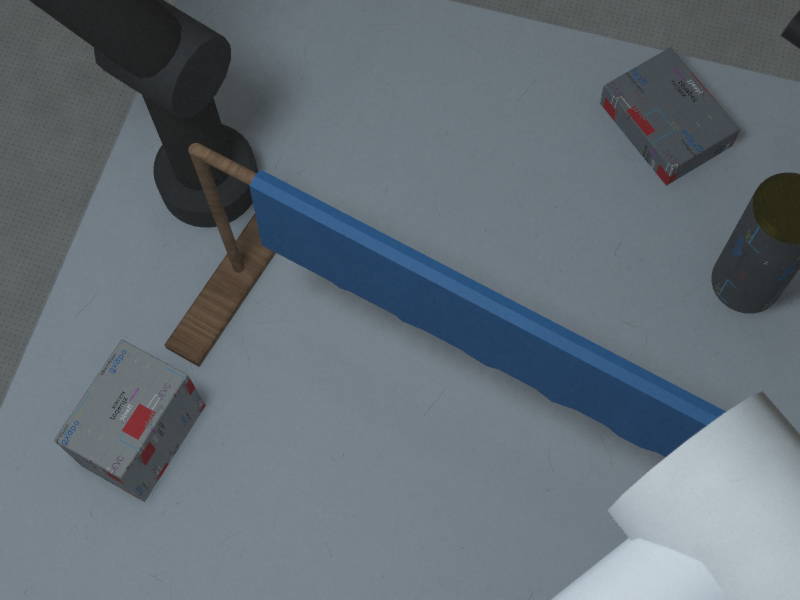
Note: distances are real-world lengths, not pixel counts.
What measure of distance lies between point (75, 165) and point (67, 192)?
0.049 meters

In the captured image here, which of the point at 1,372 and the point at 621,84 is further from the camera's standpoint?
the point at 1,372

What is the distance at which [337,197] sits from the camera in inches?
37.73

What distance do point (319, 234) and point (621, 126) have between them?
0.336m

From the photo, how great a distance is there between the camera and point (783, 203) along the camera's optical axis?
0.800 m

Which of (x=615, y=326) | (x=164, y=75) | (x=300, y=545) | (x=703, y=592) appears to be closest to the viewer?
(x=703, y=592)

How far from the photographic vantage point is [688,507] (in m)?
0.370

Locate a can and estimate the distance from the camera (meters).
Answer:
(761, 248), 0.815 meters

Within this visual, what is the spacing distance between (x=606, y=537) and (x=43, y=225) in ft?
4.223

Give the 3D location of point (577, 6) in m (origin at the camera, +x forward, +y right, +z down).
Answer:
(2.024, 0.297, -0.491)

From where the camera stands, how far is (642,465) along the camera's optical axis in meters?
0.873

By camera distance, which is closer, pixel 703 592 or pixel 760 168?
pixel 703 592

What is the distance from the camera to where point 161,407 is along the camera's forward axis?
81.9 centimetres

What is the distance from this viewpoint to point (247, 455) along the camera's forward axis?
0.882 metres

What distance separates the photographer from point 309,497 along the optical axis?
2.852 ft

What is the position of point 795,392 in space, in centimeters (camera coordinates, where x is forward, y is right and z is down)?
(89.1, 29.1, 6.8)

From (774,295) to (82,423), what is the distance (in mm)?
499

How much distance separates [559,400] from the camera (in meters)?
0.757
